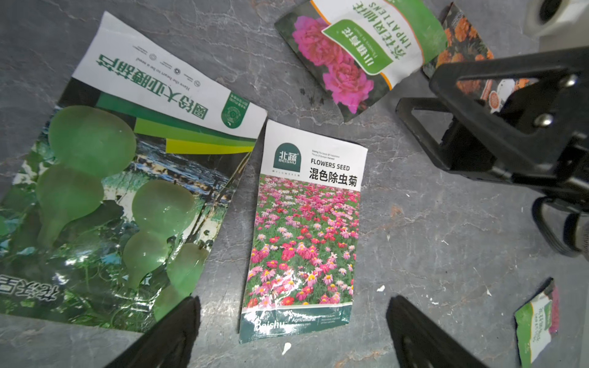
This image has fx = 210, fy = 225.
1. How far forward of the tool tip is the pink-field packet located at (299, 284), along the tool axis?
68 mm.
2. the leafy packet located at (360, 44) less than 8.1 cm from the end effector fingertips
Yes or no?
No.
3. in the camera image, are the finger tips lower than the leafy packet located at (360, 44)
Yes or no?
Yes.
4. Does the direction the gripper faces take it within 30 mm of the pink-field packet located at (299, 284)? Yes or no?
No.
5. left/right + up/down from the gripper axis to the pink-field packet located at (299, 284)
Right: 6 mm, then down: 72 mm.
